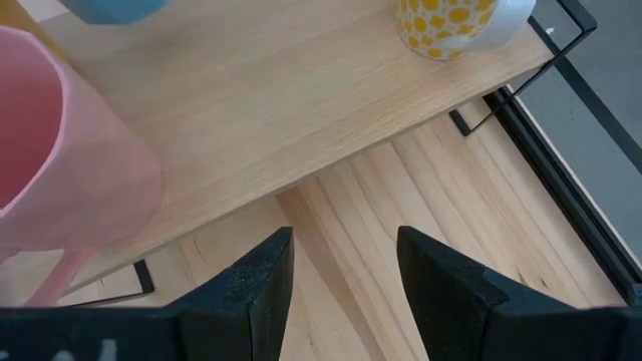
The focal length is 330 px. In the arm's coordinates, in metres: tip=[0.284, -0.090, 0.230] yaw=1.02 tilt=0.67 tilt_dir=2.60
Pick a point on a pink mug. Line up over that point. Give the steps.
Pink mug: pixel (60, 181)
Where the gripper would land: (332, 270)
Error right in the image ~ -0.106 m
Error up in the image ~ 0.020 m
Image right, in the arm's axes = (cos(yaw), sin(yaw)) = (cos(1.02), sin(1.02)) = (0.523, 0.852)
Image up, in the arm's axes = (-sin(yaw), cos(yaw)) = (-0.852, 0.523)
Move = error right * image right + error up * image up = -0.106 * (0.523, 0.852) + 0.020 * (-0.852, 0.523) = (-0.072, -0.080) m
Goal = tip + move = (0.284, -0.090) + (-0.072, -0.080) = (0.212, -0.170) m
Length of the move = sqrt((-0.072)**2 + (-0.080)**2) = 0.108 m
Lined up to begin with (within 0.02 m)? 0.108 >= 0.02, so no
